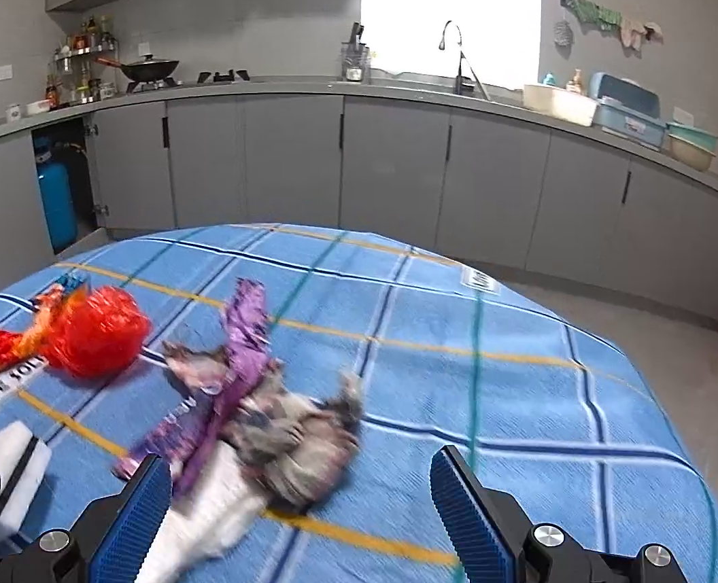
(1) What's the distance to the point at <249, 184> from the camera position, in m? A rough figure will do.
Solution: 1.81 meters
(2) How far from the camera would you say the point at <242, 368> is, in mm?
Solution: 228 millimeters
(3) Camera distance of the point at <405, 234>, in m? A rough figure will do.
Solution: 1.84 meters
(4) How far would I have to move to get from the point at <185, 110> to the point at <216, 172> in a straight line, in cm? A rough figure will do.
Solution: 33 centimeters
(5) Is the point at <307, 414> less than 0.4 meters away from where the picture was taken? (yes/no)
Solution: yes
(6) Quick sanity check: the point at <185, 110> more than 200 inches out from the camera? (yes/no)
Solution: no
